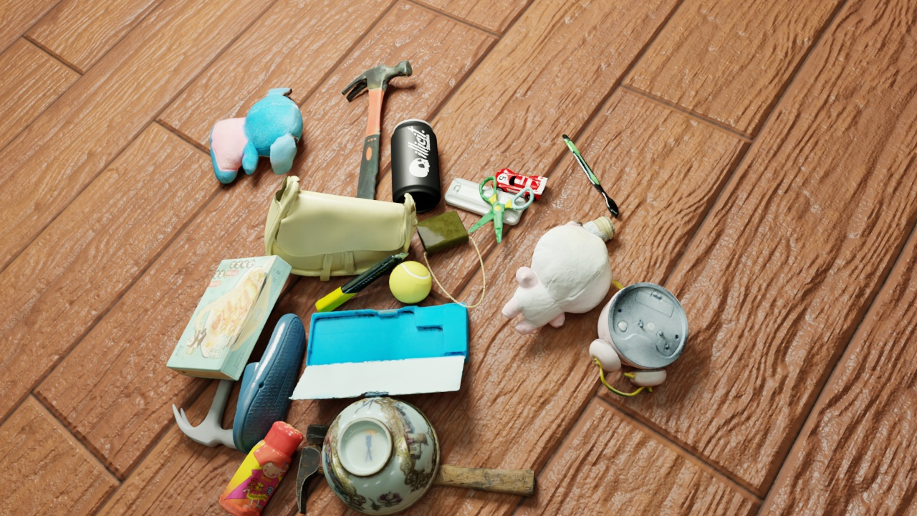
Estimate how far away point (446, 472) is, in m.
0.885
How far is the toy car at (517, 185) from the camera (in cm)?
108.6
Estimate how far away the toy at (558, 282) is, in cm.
94.5
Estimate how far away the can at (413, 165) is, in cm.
110.3
